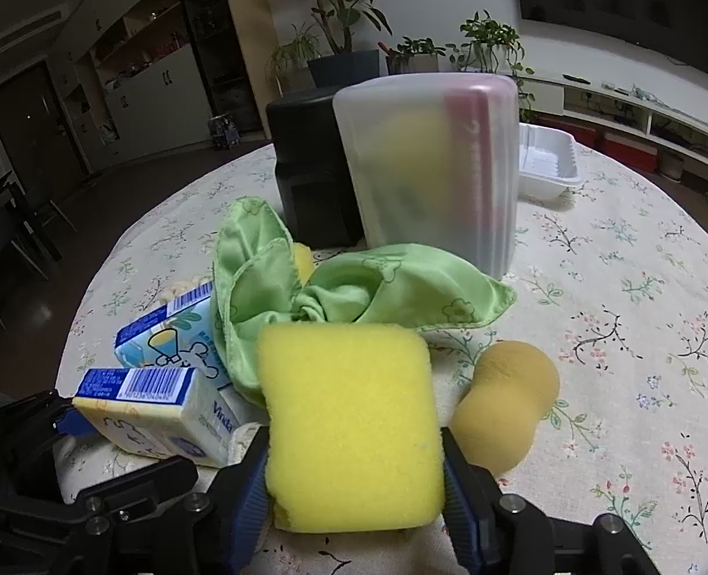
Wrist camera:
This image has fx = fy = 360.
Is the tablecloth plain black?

No, the tablecloth is a pale colour with a floral pattern.

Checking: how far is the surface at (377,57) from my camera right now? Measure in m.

1.824 m.

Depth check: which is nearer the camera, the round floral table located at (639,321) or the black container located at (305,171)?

The round floral table.

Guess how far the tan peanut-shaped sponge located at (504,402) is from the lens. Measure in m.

0.116 m.

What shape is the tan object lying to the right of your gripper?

Like a peanut, narrower in the middle

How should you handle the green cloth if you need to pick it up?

Pinch a loose fold of the fabric and lift it slowly so it doesn't drag nearby items along.

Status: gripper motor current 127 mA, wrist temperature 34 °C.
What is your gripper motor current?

127 mA

